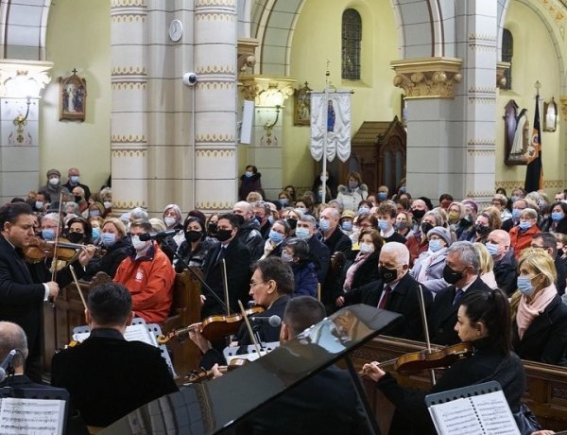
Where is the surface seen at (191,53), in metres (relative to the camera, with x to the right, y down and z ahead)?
(-1.20, -2.13, 13.48)

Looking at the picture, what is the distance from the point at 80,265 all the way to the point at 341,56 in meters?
15.1

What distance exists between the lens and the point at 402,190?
17.2m

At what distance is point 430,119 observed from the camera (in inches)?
679

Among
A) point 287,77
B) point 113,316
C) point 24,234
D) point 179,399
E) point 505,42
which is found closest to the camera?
point 179,399

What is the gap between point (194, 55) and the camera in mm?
13484

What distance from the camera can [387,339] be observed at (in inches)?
259

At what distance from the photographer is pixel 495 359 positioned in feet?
15.5

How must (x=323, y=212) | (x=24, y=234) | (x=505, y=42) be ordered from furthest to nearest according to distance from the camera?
(x=505, y=42) → (x=323, y=212) → (x=24, y=234)

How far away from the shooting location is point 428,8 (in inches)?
667

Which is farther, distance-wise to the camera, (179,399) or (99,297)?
(99,297)

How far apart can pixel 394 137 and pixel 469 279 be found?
49.3 feet

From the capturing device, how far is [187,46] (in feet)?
44.1

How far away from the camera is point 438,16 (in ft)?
55.4

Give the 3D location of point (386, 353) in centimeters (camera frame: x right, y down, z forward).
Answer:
(65, 85, 652)

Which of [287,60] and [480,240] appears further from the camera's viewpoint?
[287,60]

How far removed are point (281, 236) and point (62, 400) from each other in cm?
615

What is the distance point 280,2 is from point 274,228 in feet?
36.0

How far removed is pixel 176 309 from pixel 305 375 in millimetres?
6140

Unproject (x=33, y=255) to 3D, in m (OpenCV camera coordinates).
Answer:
(-1.70, 0.26, 7.05)

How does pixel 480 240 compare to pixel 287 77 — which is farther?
pixel 287 77

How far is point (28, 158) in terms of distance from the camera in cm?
1645

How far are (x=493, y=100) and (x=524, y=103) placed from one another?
7665 millimetres
